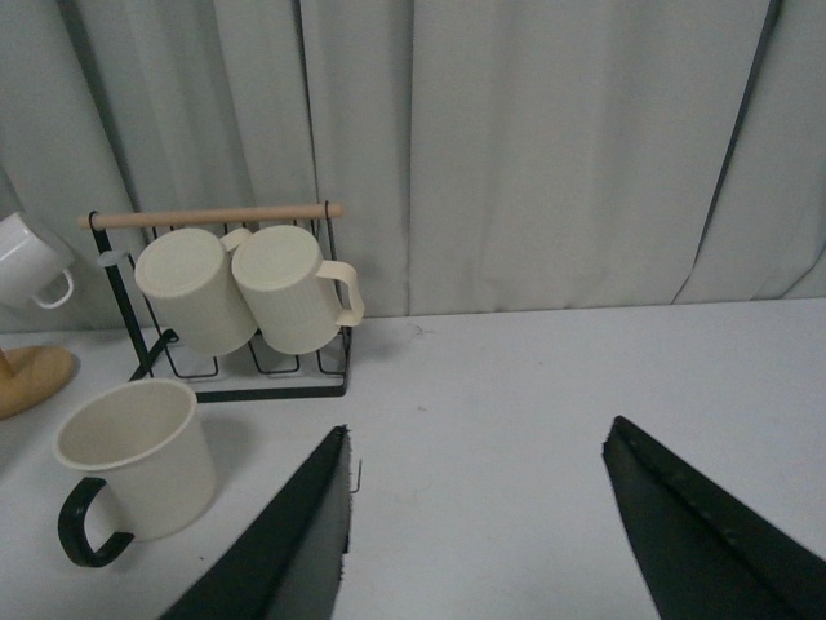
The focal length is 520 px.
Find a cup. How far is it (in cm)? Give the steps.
Location: (136, 442)
Edges: (108, 391), (145, 539)
Span in pixels = √((145 - 108)² + (539 - 391)²) = 153 px
Actual span ≈ 11.5 cm
Depth = focal length × actual span / span in pixels = 520 × 11.5 / 153 = 39.1 cm
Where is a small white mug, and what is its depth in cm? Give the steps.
Location: (35, 257)
Edges: (36, 222), (36, 302)
Span in pixels = 302 - 222 = 80 px
Actual span ≈ 8.0 cm
Depth = focal length × actual span / span in pixels = 520 × 8.0 / 80 = 52.0 cm
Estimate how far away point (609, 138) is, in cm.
51.1
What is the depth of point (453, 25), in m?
0.44
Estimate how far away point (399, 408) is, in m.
0.50
